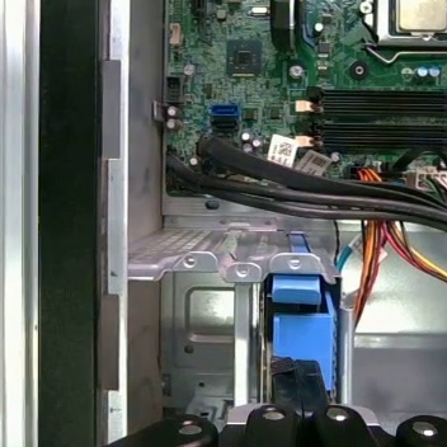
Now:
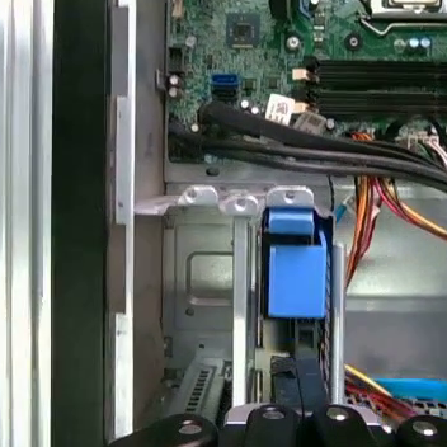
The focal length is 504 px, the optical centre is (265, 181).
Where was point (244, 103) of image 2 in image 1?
[245, 135]
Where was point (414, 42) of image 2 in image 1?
[422, 71]
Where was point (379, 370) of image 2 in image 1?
[383, 407]
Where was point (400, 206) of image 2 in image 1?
[409, 250]
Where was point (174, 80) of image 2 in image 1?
[172, 111]
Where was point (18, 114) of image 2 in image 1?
[10, 143]
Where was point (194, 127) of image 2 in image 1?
[193, 160]
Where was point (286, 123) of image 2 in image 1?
[290, 165]
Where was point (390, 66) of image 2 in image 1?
[397, 96]
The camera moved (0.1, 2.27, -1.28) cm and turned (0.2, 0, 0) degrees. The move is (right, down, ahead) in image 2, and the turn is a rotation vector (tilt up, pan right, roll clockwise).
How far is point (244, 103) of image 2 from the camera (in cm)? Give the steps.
Same point in image 1: (245, 135)
Lens distortion: small
With the camera's turn undone = (245, 135) rotated by (-0.2, 0, 0) degrees = (245, 137)
Parallax in y = 137 − 103 = 34 px
Pixels from centre = 137 − 181 = -44 px
Depth = (focal length × move down − pixels from centre × move ahead) ÷ parallax = (504 × 2.27 − (-44) × (-1.28)) ÷ 34 = (1144.08 − 56.32) ÷ 34 = 1087.76 ÷ 34 = 32.0 cm
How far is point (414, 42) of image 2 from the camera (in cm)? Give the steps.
Same point in image 1: (422, 71)
Lens distortion: small
With the camera's turn undone = (422, 71) rotated by (-0.2, 0, 0) degrees = (422, 73)
Parallax in y = 73 − 42 = 31 px
Pixels from centre = 73 − 181 = -108 px
Depth = (focal length × move down − pixels from centre × move ahead) ÷ parallax = (504 × 2.27 − (-108) × (-1.28)) ÷ 31 = (1144.08 − 138.24) ÷ 31 = 1005.84 ÷ 31 = 32.4 cm
